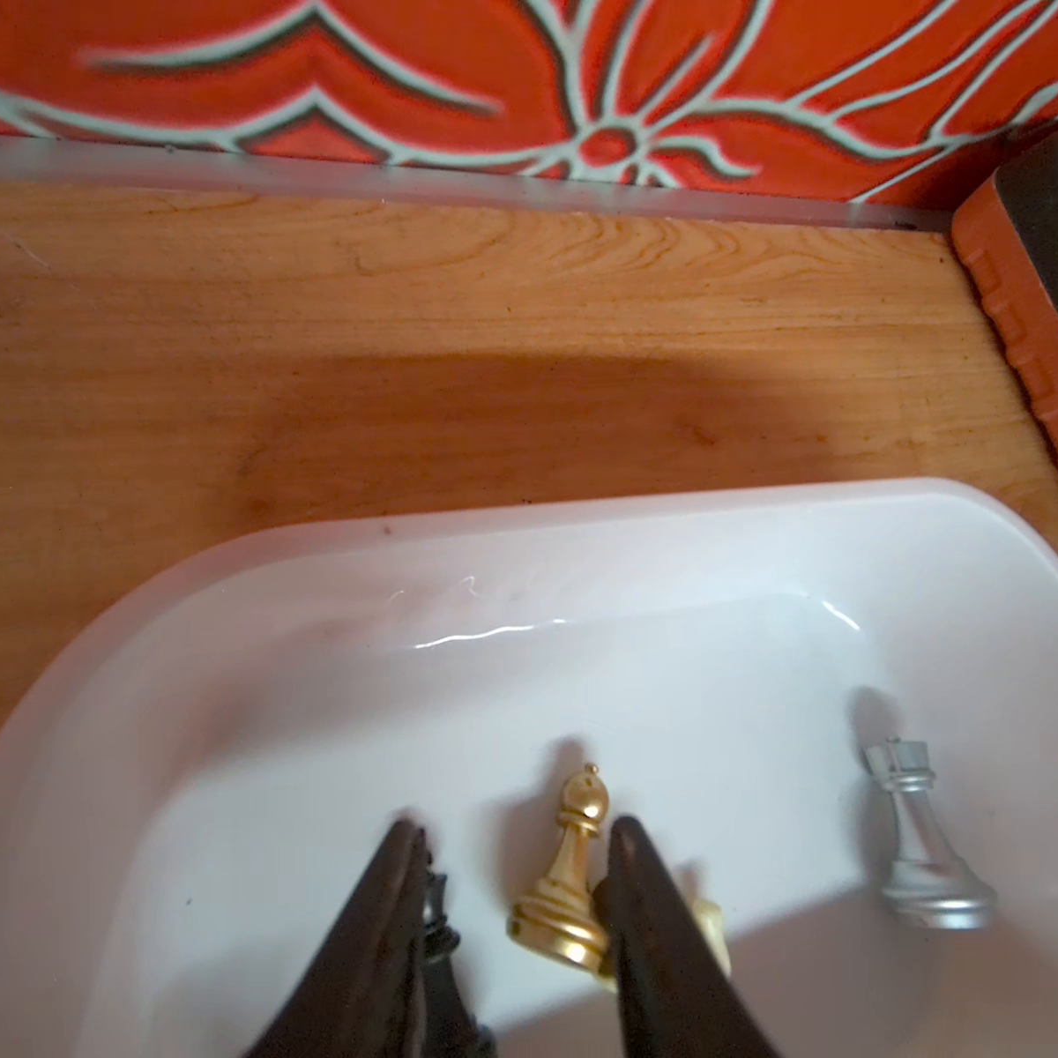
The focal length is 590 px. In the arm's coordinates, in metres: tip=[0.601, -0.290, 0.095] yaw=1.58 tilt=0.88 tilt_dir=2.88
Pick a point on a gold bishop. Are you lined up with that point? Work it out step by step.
Gold bishop: pixel (566, 877)
Spot straight below the gripper: (438, 812)
Offset right in the picture ≈ 0.029 m
Offset up in the picture ≈ -0.013 m
Picture right, in the arm's axes = (cos(yaw), sin(yaw)) = (cos(1.58), sin(1.58)) = (-0.009, 1.000)
Picture up, in the arm's axes = (-sin(yaw), cos(yaw)) = (-1.000, -0.009)
Move = offset right · picture right + offset up · picture up = 0.029 · (-0.009, 1.000) + (-0.013) · (-1.000, -0.009) = (0.013, 0.029) m
Goal = tip + move = (0.601, -0.290) + (0.013, 0.029) = (0.614, -0.261) m
Distance to move = √(0.013² + 0.029²) = 0.032 m
Lined up (within 0.02 m)? 0.032 ≥ 0.02, so no
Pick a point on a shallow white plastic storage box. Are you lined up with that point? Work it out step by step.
Shallow white plastic storage box: pixel (664, 512)
Spot straight below the gripper: (438, 812)
Offset right in the picture ≈ 0.033 m
Offset up in the picture ≈ 0.057 m
Picture right, in the arm's axes = (cos(yaw), sin(yaw)) = (cos(1.58), sin(1.58)) = (-0.009, 1.000)
Picture up, in the arm's axes = (-sin(yaw), cos(yaw)) = (-1.000, -0.009)
Move = offset right · picture right + offset up · picture up = 0.033 · (-0.009, 1.000) + 0.057 · (-1.000, -0.009) = (-0.057, 0.032) m
Goal = tip + move = (0.601, -0.290) + (-0.057, 0.032) = (0.544, -0.258) m
Distance to move = √((-0.057)² + 0.032²) = 0.065 m
Lined up (within 0.02 m)? 0.065 ≥ 0.02, so no
